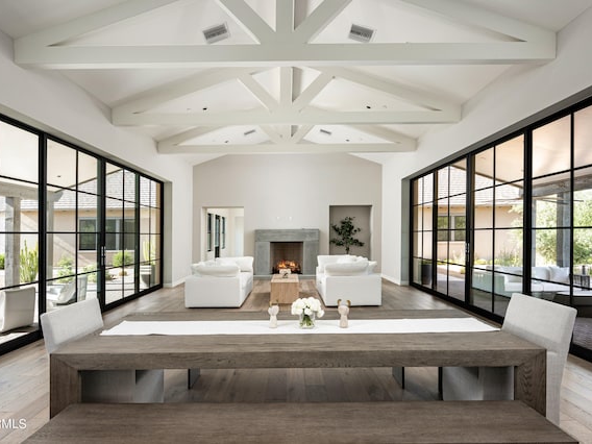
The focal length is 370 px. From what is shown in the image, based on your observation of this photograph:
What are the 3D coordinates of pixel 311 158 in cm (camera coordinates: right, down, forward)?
(41, -173, 1030)

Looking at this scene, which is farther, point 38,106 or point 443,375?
point 38,106

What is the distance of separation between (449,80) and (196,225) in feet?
23.7

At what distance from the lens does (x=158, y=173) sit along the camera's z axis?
7.40 meters

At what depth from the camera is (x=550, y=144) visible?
3.96 m

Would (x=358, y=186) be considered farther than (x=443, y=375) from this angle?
Yes

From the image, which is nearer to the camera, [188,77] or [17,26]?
[17,26]

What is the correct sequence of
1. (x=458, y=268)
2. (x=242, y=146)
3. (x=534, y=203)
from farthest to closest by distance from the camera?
(x=242, y=146), (x=458, y=268), (x=534, y=203)

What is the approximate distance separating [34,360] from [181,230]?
564 centimetres

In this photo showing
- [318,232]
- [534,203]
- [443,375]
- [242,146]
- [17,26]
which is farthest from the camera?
[318,232]

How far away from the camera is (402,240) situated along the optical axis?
8.44 m

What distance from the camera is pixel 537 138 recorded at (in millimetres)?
4189

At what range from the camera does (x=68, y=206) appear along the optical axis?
4674 mm

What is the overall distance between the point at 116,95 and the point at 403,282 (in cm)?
668

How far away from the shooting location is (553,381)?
74.9 inches

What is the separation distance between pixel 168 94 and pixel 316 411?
4.72 m

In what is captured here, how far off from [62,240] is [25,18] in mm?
2487

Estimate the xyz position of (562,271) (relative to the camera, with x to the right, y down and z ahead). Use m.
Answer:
(2.59, 0.48, 3.72)

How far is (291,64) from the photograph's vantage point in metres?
3.49

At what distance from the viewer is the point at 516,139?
15.1 feet

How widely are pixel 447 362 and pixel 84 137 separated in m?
4.71

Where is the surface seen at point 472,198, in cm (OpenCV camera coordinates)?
(265, -35, 571)

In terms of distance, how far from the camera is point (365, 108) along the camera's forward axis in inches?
260
